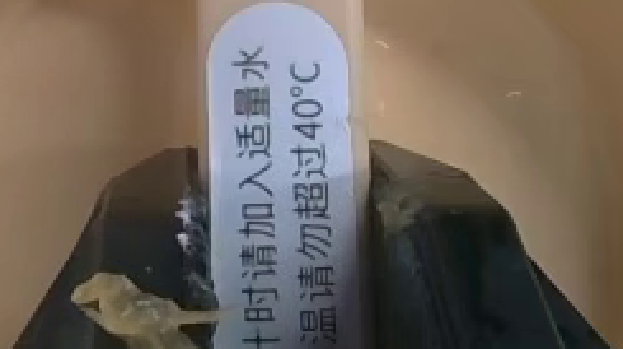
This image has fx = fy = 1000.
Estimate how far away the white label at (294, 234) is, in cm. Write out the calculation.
True span ≈ 1.2 cm
Opposite edges: (211, 238), (353, 232)
Span in the image = √((353 − 211)² + (238 − 232)²) = 142 px
Depth = focal length × true span ÷ span in the image = 1000 × 1.2 ÷ 142 = 8.5 cm
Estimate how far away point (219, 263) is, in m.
0.086
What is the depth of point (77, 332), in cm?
7.0
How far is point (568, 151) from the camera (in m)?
0.118
